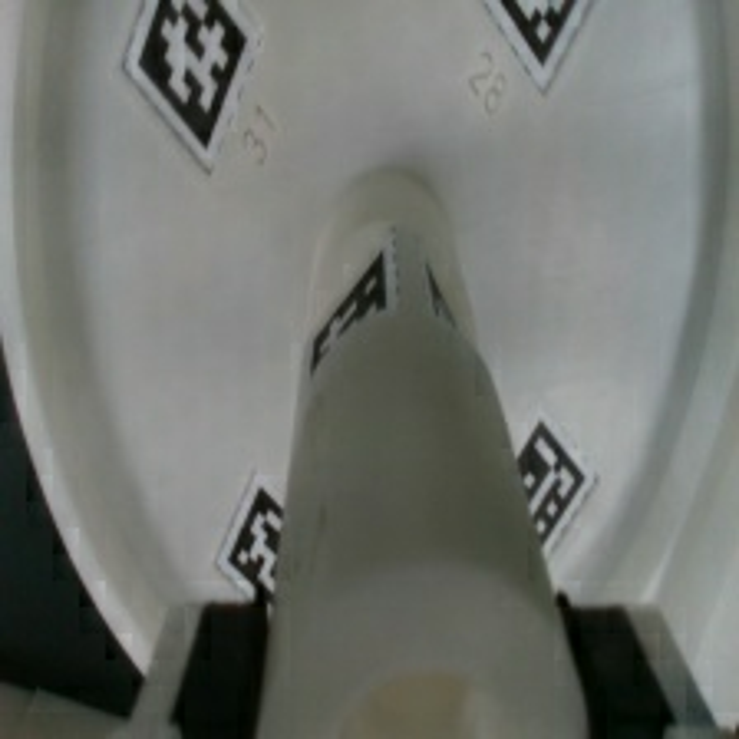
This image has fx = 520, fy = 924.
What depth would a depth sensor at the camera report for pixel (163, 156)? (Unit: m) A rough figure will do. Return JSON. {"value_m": 0.14}
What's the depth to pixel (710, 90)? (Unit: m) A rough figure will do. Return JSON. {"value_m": 0.14}
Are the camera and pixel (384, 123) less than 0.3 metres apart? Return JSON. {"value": true}
